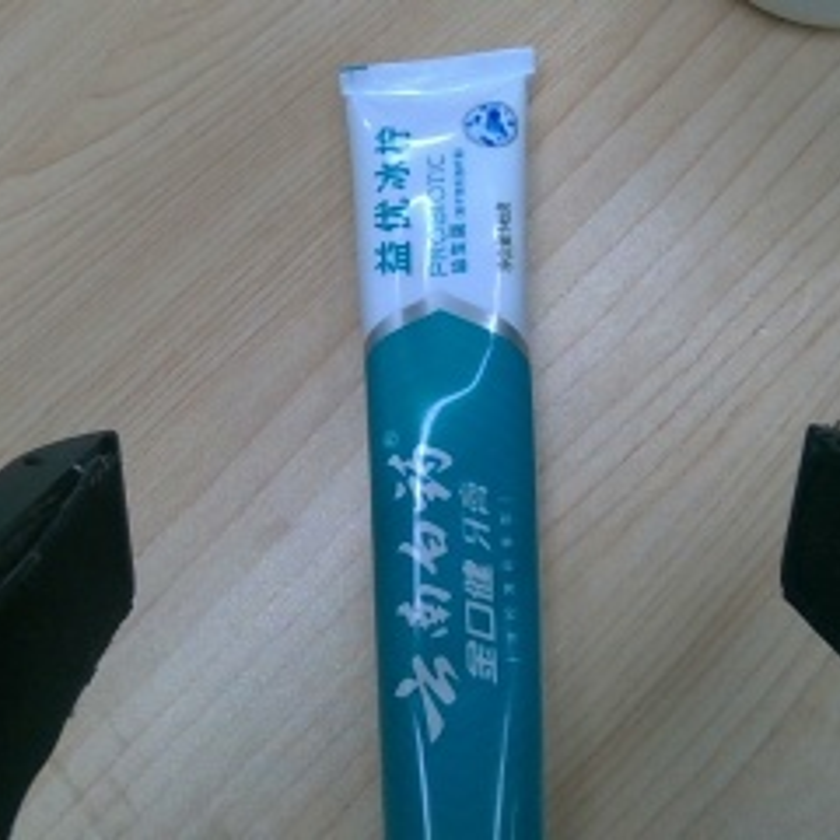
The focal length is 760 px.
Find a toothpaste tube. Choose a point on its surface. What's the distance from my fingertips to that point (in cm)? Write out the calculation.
Where the fingertips would meet: pixel (443, 470), depth ≈ 11.4 cm
Toothpaste tube: pixel (435, 113), depth ≈ 17.3 cm
Ahead = object depth − fingertip depth = 17.3 − 11.4 = 5.9 cm
Right of the fingertips ≈ 0.3 cm
Down from the fingertips ≈ -7.7 cm
Distance = √(ahead² + right² + down²) = √(5.9² + 0.3² + (-7.7)²) = 9.7 cm
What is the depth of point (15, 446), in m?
0.192
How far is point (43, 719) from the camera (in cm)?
7.4
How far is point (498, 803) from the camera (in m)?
0.134
